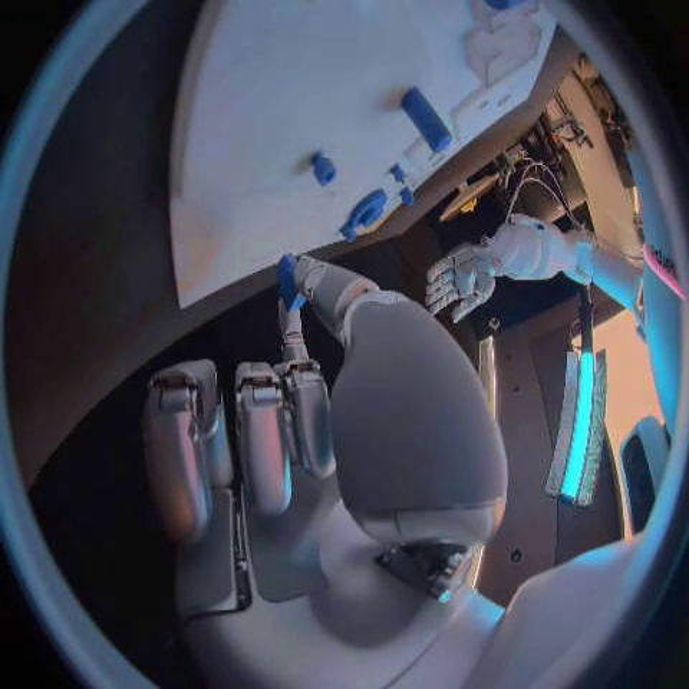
Is the camera more than 3 inches away from the point at x=205, y=234? Write 1 for yes and 0 for no.
Answer: 1
how far is it the point at x=338, y=183 to the point at x=267, y=244
Answer: 3.3 inches
Is the point at x=299, y=131 in excess of 6 inches from the lens? Write 1 for yes and 0 for no.
Answer: 0
Looking at this photo, what's the depth of the point at x=267, y=244?
Answer: 7.0 inches
Tell which is farther away: the point at x=437, y=158 or the point at x=274, y=197.
Answer: The point at x=437, y=158
From the camera, how far is the point at x=395, y=168?
Answer: 7.4 inches
Estimate how far the point at x=395, y=168 lies from the point at x=437, y=158 in the physical scene.
Answer: 3.4 inches
